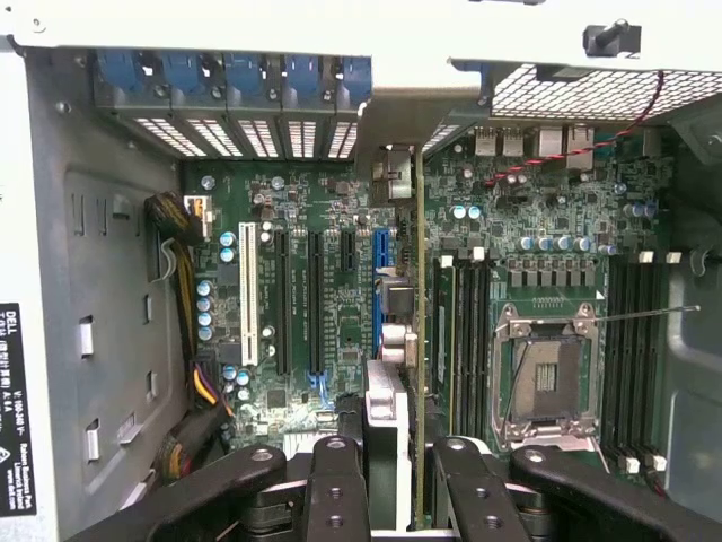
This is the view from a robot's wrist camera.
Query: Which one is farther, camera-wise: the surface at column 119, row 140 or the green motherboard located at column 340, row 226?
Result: green motherboard located at column 340, row 226
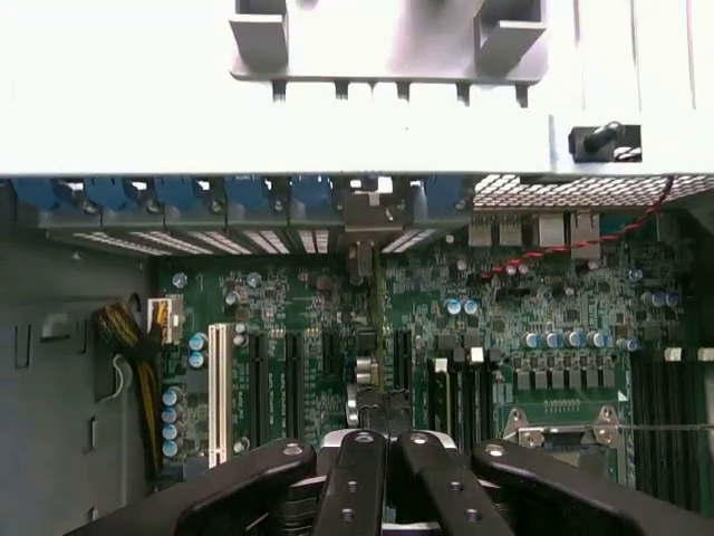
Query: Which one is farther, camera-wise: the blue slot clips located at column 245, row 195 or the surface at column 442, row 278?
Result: surface at column 442, row 278
